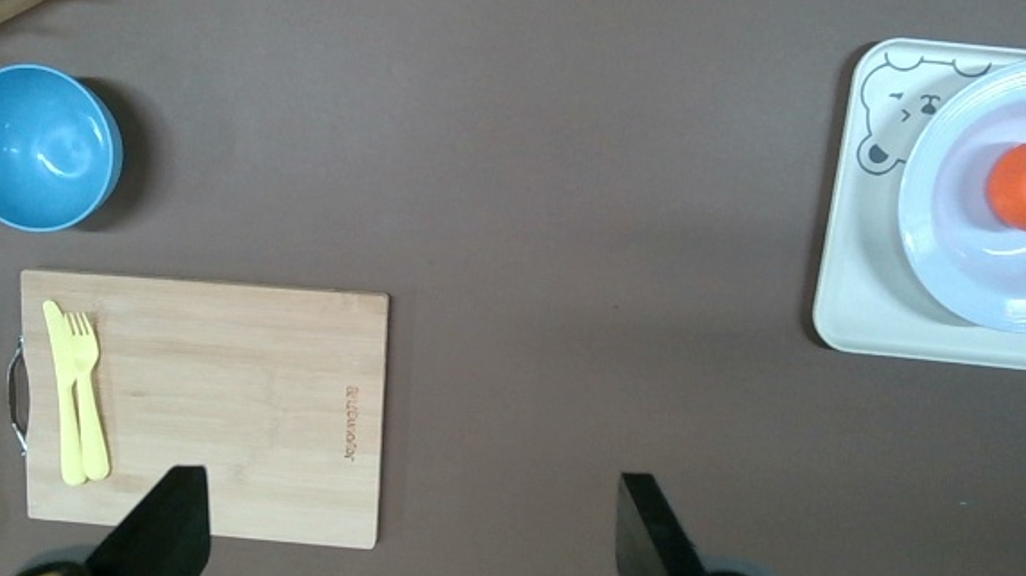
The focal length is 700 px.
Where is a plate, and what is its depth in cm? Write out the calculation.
Pixel: (964, 253)
Opposite edges: (962, 90), (962, 316)
Size in the image = 316 − 90 = 226 px
Actual size ≈ 19.2 cm
Distance from the camera = focal length × actual size ÷ size in the image = 700 × 19.2 ÷ 226 = 59.5 cm
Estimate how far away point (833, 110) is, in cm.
58.3
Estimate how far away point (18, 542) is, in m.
0.67
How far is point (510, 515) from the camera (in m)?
0.64
